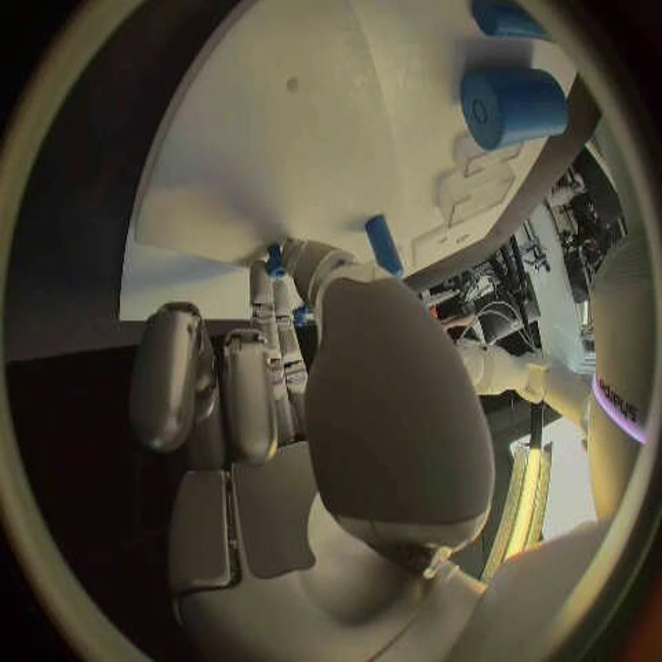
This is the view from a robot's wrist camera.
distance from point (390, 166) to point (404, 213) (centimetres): 6
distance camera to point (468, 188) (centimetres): 11
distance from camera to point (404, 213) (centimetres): 14
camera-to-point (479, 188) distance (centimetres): 11
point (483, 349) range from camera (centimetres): 37
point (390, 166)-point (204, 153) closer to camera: point (204, 153)
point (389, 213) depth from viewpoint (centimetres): 13
